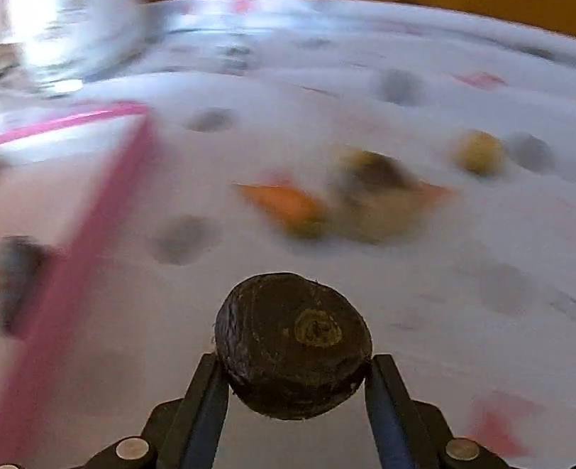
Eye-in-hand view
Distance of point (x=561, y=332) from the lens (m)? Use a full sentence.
The distance between the lens and point (x=561, y=332) is 0.16 meters.
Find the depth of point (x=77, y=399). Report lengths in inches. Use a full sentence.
Point (x=77, y=399) sits 6 inches from the camera.
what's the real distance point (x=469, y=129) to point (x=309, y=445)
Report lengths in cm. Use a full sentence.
The vector from point (x=469, y=129) to point (x=309, y=445) has a length of 22 centimeters.
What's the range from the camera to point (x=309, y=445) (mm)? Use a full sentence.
Point (x=309, y=445) lies at roughly 141 millimeters from the camera.
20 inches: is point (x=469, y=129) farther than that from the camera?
Nope.
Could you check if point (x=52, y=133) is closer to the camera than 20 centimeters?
Nope.
